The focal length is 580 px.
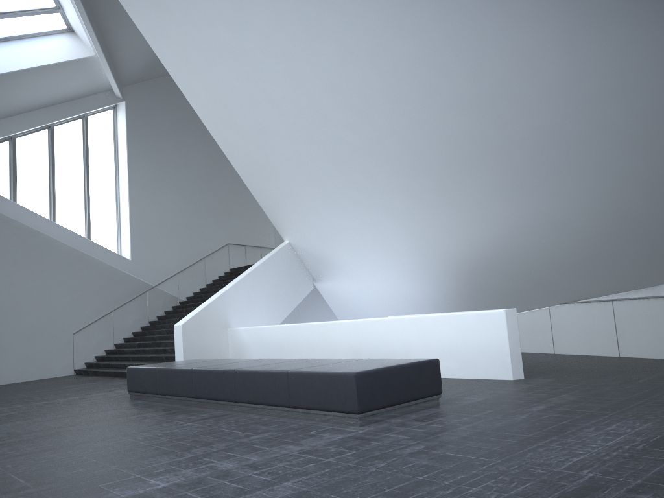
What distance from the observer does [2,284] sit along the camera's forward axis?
53.8 feet

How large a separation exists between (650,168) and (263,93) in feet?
25.3

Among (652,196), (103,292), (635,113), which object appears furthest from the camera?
(103,292)

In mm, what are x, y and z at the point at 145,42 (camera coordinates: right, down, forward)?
(-6343, -7027, 19564)

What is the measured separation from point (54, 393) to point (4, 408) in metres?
2.09

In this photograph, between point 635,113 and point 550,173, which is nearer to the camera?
point 635,113

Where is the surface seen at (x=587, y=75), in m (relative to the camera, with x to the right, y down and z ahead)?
(3.42, -2.33, 7.72)

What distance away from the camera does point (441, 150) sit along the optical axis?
10.7m

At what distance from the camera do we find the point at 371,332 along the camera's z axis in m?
11.1

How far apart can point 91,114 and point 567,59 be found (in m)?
17.4

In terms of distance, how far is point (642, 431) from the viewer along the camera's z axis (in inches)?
194

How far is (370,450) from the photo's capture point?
496 cm

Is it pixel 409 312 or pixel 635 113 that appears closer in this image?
pixel 635 113

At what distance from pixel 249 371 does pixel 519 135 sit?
18.4 ft

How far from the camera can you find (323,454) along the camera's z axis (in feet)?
16.3

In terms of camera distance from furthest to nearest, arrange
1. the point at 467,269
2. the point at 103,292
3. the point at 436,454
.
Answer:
the point at 103,292 > the point at 467,269 > the point at 436,454

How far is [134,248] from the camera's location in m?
20.5

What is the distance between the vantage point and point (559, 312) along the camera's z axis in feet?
41.3

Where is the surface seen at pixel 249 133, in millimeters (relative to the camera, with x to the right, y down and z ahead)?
(-2034, -2870, 14260)

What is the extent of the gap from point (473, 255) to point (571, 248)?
8.29 ft

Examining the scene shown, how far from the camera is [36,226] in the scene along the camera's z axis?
1749cm

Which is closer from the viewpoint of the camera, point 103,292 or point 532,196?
point 532,196

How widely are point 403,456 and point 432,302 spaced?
38.4ft
